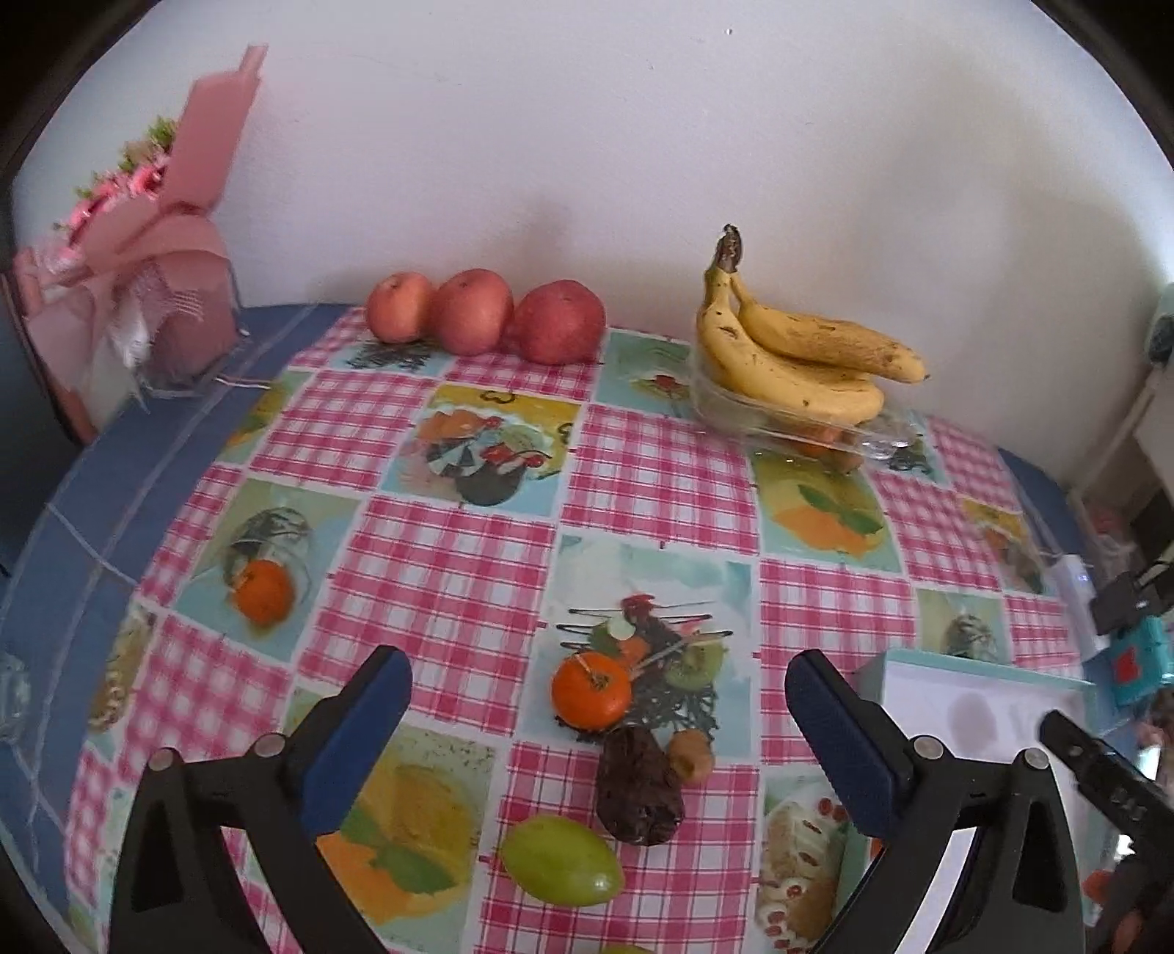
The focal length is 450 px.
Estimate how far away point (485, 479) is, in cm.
28.4
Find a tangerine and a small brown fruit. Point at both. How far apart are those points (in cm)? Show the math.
Tangerine: pixel (591, 694), depth ~ 18.6 cm
Small brown fruit: pixel (690, 756), depth ~ 17.8 cm
Difference across the image ~ 5.4 cm
Depth difference = 18.6 - 17.8 = 0.8 cm
Straight-line distance = sqrt(difference across the image**2 + depth difference**2) = sqrt(5.4**2 + 0.8**2) = 5.5 cm
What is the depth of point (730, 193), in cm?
31.4
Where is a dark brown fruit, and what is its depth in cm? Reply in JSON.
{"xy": [637, 789], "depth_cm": 16.1}
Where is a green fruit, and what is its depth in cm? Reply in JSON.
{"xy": [562, 859], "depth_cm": 13.6}
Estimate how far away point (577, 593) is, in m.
0.246
